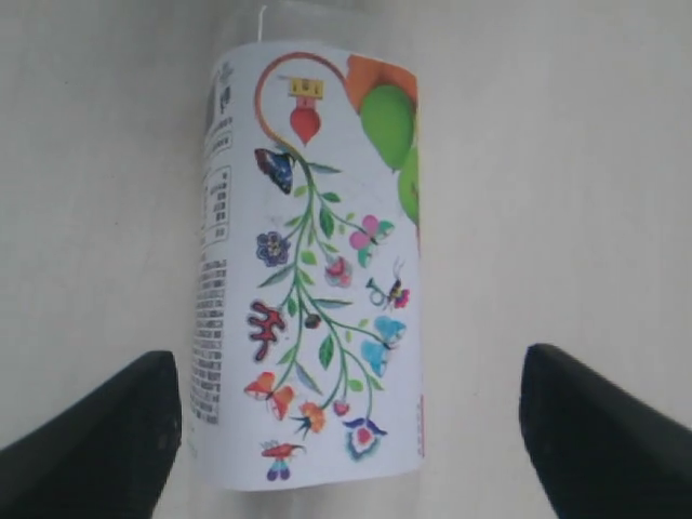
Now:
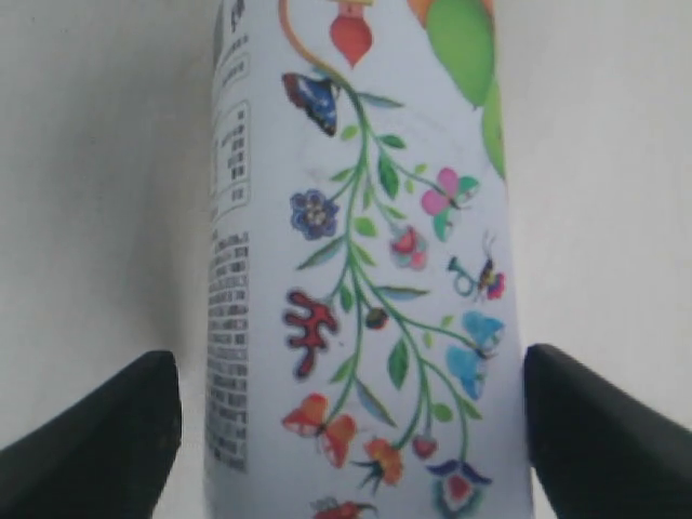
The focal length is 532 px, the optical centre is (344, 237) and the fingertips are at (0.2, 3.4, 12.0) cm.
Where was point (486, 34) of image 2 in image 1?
[406, 118]
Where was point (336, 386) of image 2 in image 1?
[281, 367]
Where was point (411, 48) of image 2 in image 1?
[348, 129]
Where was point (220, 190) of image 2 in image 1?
[207, 226]
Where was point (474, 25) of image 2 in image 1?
[397, 112]
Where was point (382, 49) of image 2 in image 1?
[327, 131]
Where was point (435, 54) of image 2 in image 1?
[365, 133]
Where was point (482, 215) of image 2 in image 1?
[395, 248]
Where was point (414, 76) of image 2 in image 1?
[349, 150]
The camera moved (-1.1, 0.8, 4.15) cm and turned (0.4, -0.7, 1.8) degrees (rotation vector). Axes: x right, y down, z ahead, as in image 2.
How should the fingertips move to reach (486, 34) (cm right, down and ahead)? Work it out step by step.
Same point in image 1: (406, 118)
Lens distortion: small
Corrected for the turn = (406, 118) rotated by (-0.4, 0.7, -1.8) degrees = (409, 120)
Parallax in y = 120 - 34 = 86 px
Pixels from centre = 120 - 237 = -117 px
Depth = (focal length * move down - pixels from centre * move ahead) / parallax = (532 * 0.8 - (-117) * 4.15) / 86 = (425.6 - (-485.55)) / 86 = 911.15 / 86 = 10.6 cm
Right of the camera = (x - centre x) * depth / focal length = (486 - 344) * 10.6 / 532 = 2.8 cm
Down from the camera = (y - centre y) * depth / focal length = (34 - 237) * 10.6 / 532 = -4.0 cm
Offset = (right, down, depth) - fingertips = (2.8, -4.0, 10.6) - (0.2, 3.4, 12.0) = (2.6, -7.4, -1.4) cm
Would closing now pinch that exact spot? no
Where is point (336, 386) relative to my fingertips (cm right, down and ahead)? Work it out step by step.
Same point in image 1: (281, 367)
Lens distortion: small
Corrected for the turn = (281, 367) rotated by (-0.4, 0.7, -1.8) degrees = (292, 373)
Parallax in x = 292 - 336 = -44 px
Pixels from centre = 292 - 344 = -52 px
Depth = (focal length * move right - pixels from centre * move ahead) / parallax = (532 * (-1.1) - (-52) * 4.15) / (-44) = (-585.2 - (-215.8)) / (-44) = -369.4 / (-44) = 8.4 cm
Right of the camera = (x - centre x) * depth / focal length = (336 - 344) * 8.4 / 532 = -0.1 cm
Down from the camera = (y - centre y) * depth / focal length = (386 - 237) * 8.4 / 532 = 2.4 cm
Offset = (right, down, depth) - fingertips = (-0.1, 2.4, 8.4) - (0.2, 3.4, 12.0) = (-0.3, -1.0, -3.6) cm
Would closing now pinch that exact spot? no
